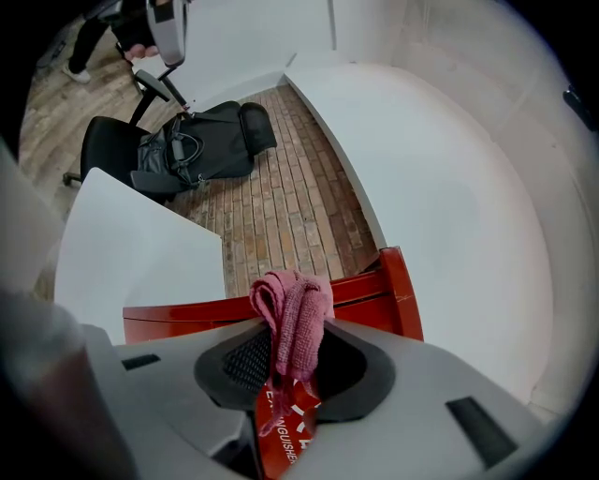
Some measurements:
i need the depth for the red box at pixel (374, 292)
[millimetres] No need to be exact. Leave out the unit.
123
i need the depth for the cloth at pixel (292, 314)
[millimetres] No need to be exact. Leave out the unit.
87
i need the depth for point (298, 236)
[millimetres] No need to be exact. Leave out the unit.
631
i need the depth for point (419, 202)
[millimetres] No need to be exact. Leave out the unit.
427
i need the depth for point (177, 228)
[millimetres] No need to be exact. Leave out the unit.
429
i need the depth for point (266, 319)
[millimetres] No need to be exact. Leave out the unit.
91
